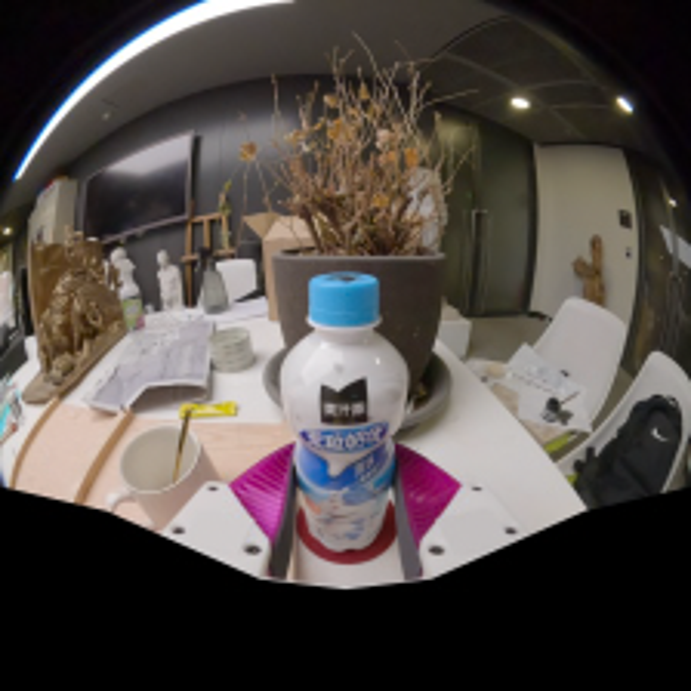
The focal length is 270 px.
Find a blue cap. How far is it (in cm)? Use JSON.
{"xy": [343, 297], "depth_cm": 9.5}
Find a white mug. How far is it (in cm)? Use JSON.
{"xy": [146, 464], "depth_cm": 17.8}
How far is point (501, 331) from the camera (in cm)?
276.6
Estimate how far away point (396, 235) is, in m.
0.293
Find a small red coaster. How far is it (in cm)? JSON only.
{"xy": [387, 535], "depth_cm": 18.5}
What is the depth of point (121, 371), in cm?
41.2
